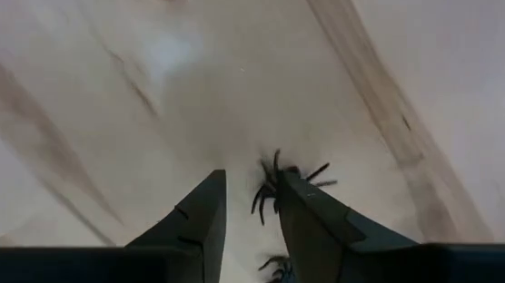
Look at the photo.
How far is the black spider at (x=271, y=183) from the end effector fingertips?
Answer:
1.0 centimetres.
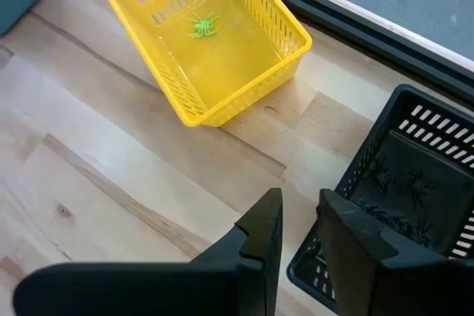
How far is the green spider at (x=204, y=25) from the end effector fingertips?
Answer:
24.3 centimetres.
